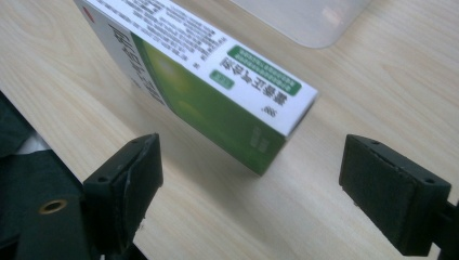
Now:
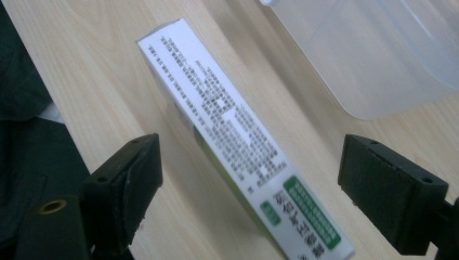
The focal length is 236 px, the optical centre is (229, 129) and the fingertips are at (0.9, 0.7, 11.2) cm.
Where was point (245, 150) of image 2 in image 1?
[182, 35]
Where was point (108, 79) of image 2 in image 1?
[70, 79]
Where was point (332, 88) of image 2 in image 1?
[282, 29]
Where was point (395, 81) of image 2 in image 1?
out of view
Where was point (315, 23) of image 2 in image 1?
out of view
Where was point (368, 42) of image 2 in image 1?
out of view
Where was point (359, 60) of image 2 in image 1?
out of view
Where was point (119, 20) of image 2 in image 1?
[71, 29]
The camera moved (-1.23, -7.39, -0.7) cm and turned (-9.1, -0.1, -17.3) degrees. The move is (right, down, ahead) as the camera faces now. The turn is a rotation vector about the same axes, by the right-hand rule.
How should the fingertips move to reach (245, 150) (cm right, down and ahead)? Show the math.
Match in image 1: (182, 35)
Lens distortion: small
Without the rotation = (182, 35) rotated by (9.1, 0.1, 17.3) degrees = (217, -22)
Parallax in y = -22 - 150 = -172 px
Pixels from centre = -22 - 129 = -151 px
Depth = (focal length * move down - pixels from centre * move ahead) / parallax = (236 * (-7.39) - (-151) * (-0.7)) / (-172) = (-1744.04 - 105.7) / (-172) = -1849.74 / (-172) = 10.8 cm
Right of the camera = (x - centre x) * depth / focal length = (245 - 229) * 10.8 / 236 = 0.7 cm
Down from the camera = (y - centre y) * depth / focal length = (150 - 129) * 10.8 / 236 = 1.0 cm
Offset = (right, down, depth) - fingertips = (0.7, 1.0, 10.8) - (0.9, 0.7, 11.2) = (-0.2, 0.3, -0.4) cm
Between the fingers? yes
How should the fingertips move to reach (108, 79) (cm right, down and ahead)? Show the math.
Match in image 1: (70, 79)
Lens distortion: small
Without the rotation = (70, 79) rotated by (9.1, 0.1, 17.3) degrees = (90, -10)
Parallax in y = -10 - 79 = -89 px
Pixels from centre = -10 - 129 = -139 px
Depth = (focal length * move down - pixels from centre * move ahead) / parallax = (236 * (-7.39) - (-139) * (-0.7)) / (-89) = (-1744.04 - 97.3) / (-89) = -1841.34 / (-89) = 20.7 cm
Right of the camera = (x - centre x) * depth / focal length = (108 - 229) * 20.7 / 236 = -10.6 cm
Down from the camera = (y - centre y) * depth / focal length = (79 - 129) * 20.7 / 236 = -4.4 cm
Offset = (right, down, depth) - fingertips = (-10.6, -4.4, 20.7) - (0.9, 0.7, 11.2) = (-11.5, -5.1, 9.5) cm
Between the fingers? no
